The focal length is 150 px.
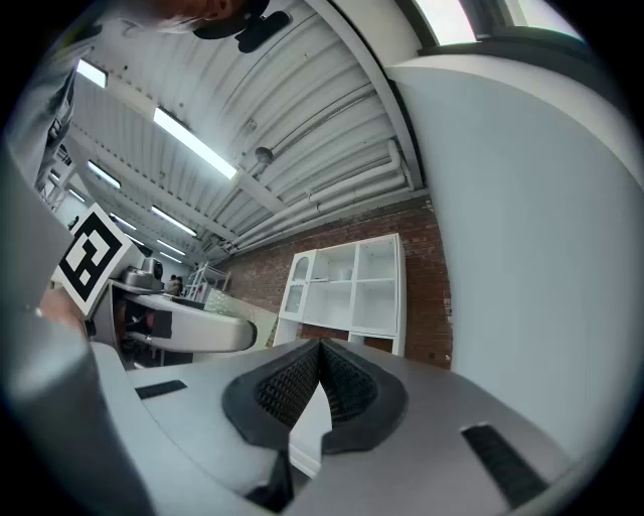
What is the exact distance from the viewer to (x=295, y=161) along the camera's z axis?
1607 millimetres

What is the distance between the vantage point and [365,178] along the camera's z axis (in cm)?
123.5

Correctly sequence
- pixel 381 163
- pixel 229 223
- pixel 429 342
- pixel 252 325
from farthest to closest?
pixel 229 223, pixel 381 163, pixel 429 342, pixel 252 325

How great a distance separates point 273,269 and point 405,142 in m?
2.231

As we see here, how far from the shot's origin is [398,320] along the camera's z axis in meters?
0.722

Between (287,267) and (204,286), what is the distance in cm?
174.8

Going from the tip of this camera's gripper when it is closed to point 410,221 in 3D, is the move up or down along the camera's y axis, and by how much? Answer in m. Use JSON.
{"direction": "up", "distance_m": 0.401}

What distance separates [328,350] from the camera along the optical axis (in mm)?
95

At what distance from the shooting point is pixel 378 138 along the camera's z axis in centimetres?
121.6

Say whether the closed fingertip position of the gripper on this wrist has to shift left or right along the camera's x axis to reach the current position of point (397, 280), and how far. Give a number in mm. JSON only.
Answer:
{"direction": "right", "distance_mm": 442}

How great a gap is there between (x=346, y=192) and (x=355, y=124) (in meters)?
0.686

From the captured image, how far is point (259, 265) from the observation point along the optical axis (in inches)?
101.51

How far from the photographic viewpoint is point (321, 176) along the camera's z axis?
1.737 m

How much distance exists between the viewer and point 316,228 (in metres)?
2.055

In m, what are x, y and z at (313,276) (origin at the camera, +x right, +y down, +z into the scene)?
(-0.076, 0.148, 1.262)

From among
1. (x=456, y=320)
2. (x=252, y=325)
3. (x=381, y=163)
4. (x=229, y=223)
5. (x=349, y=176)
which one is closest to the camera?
(x=252, y=325)

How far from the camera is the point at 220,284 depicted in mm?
3334

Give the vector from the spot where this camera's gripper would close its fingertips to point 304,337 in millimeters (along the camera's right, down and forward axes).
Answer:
(-169, 705, 1270)

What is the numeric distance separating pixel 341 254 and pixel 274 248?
61.15 inches

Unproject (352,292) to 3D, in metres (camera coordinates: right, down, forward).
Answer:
(0.195, 0.219, 0.963)

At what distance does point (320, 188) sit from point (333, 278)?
116.2cm

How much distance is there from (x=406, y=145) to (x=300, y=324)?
77.43 inches

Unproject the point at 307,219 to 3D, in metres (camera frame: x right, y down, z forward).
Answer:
(-0.201, -0.526, 1.972)

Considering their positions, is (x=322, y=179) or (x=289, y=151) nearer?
(x=289, y=151)

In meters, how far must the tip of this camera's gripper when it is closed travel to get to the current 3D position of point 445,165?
0.802

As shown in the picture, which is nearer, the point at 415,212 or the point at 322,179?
the point at 415,212
